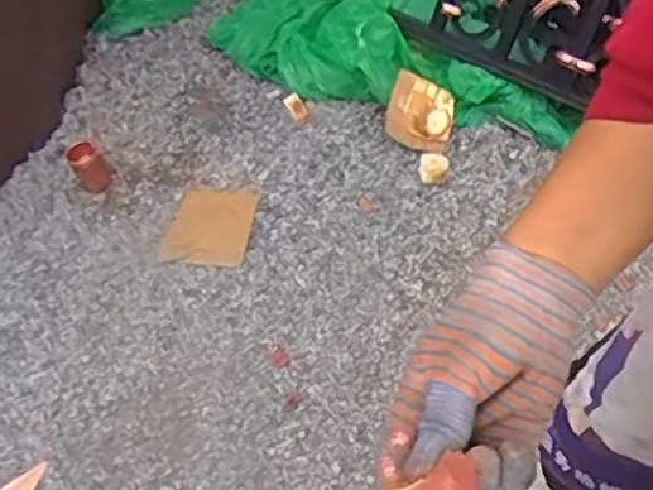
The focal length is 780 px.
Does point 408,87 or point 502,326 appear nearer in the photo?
point 502,326

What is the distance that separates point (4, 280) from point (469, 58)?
0.899 m

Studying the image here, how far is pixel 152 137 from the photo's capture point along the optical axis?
151.1 cm

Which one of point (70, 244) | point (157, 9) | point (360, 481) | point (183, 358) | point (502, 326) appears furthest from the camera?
point (157, 9)

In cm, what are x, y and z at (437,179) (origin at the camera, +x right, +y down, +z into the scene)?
(20.5, -11.9, 141.2)

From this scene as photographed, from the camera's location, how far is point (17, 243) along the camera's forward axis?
4.574ft

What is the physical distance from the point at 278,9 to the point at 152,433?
87.5 centimetres

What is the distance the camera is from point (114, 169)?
146.8 centimetres

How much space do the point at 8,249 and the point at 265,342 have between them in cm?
48.4

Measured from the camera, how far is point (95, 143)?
57.71 inches

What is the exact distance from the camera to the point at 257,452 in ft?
3.827

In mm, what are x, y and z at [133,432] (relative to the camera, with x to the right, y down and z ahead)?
(-287, 282, 1199)

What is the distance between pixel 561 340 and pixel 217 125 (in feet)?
3.965

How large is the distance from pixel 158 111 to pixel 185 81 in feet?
0.287

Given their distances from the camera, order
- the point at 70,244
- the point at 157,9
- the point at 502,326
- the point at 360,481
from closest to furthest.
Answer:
the point at 502,326
the point at 360,481
the point at 70,244
the point at 157,9

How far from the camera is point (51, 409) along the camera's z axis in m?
1.234

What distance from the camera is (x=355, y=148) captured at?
1.472m

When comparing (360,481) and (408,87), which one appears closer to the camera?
(360,481)

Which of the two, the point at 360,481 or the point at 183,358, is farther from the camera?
the point at 183,358

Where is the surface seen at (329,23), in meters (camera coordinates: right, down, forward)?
(0.007, -0.422, 1.488)

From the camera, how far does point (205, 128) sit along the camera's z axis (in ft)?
5.004

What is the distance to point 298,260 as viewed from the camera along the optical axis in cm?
133.8

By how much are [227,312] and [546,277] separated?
94.8cm
